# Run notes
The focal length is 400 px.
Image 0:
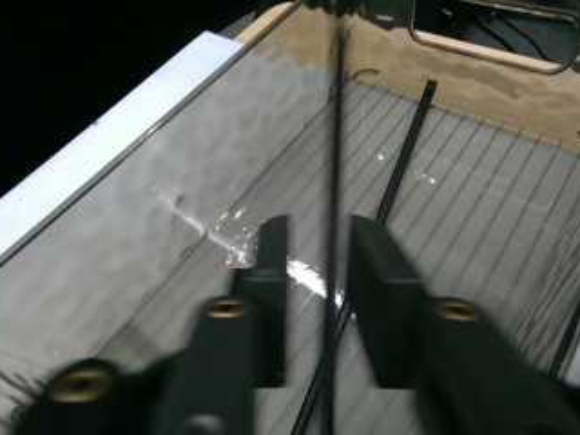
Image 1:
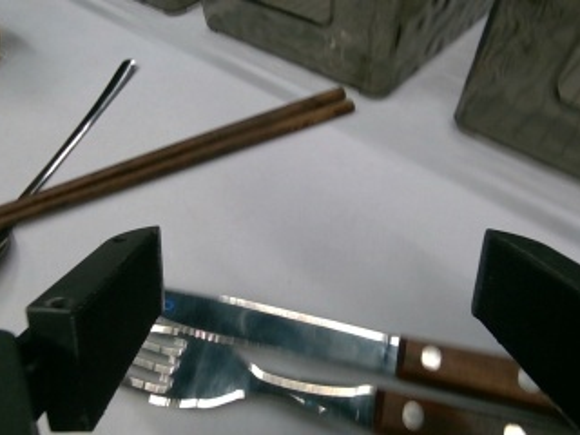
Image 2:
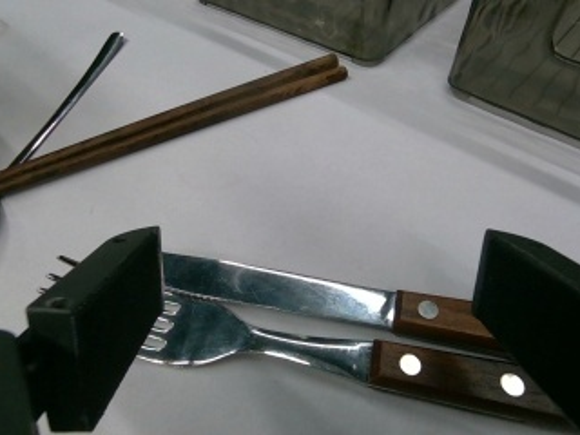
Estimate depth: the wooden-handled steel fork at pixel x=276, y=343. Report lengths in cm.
12 cm

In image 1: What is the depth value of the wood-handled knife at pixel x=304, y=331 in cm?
14 cm

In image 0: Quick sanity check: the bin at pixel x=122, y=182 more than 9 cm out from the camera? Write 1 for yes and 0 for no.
1

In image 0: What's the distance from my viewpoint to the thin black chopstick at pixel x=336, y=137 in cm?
24 cm

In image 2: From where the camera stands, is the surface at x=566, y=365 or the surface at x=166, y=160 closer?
The surface at x=566, y=365

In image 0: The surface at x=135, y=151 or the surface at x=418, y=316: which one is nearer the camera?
The surface at x=418, y=316

